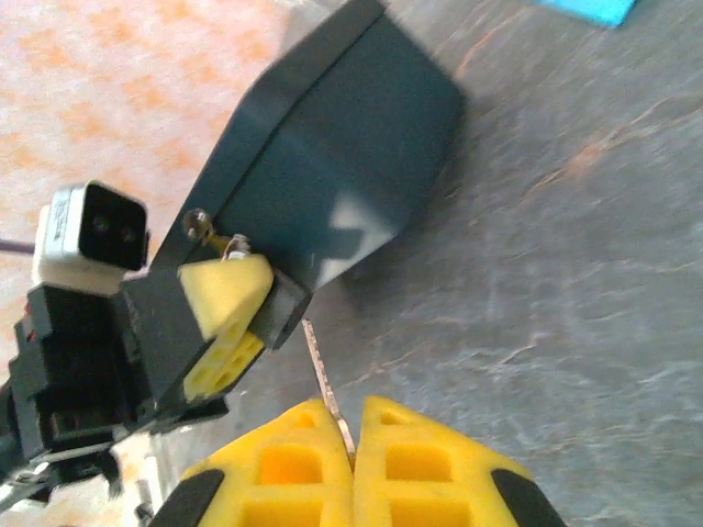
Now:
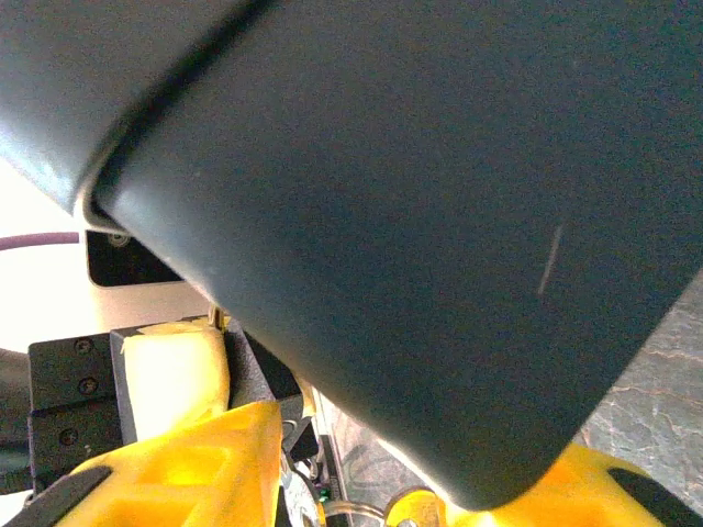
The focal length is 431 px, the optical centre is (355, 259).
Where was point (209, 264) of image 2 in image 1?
moved
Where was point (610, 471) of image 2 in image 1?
on the gripper
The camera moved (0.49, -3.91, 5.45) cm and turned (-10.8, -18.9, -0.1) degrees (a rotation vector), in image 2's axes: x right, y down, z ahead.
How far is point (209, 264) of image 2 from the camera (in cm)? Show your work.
Same point in image 1: it moved, so can't triangulate
Estimated depth ≈ 5.6 cm
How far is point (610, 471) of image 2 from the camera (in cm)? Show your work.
Same point in image 1: it moves with the camera, so can't triangulate
Estimated depth ≈ 6.3 cm
